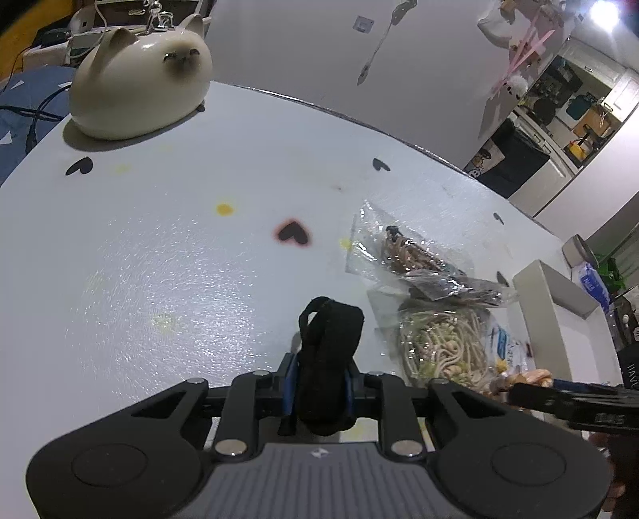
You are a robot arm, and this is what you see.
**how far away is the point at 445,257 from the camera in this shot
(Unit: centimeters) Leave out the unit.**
31.6

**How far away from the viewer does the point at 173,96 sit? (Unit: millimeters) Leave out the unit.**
230

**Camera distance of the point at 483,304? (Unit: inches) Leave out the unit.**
9.7

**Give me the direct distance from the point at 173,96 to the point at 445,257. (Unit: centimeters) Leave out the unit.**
34.5

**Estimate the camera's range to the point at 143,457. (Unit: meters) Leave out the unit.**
0.050

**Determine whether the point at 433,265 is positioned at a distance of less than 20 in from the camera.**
Yes.

